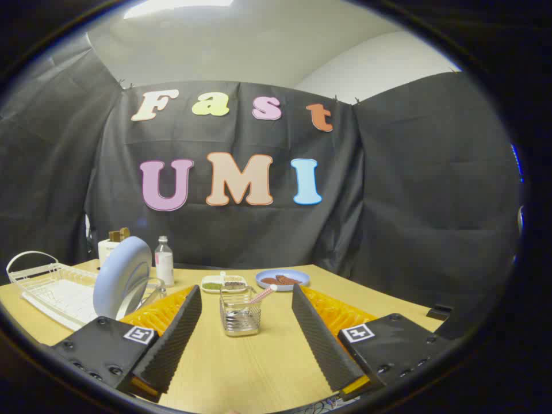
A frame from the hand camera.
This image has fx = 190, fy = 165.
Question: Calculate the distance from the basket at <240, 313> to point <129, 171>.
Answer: around 980 mm

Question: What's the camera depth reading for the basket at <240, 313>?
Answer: around 296 mm

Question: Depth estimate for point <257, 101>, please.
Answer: around 1031 mm

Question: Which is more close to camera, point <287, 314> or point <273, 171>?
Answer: point <287, 314>

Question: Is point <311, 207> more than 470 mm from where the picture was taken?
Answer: yes

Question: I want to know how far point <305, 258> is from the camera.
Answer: around 1018 mm

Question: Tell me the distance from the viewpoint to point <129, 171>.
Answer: around 772 mm

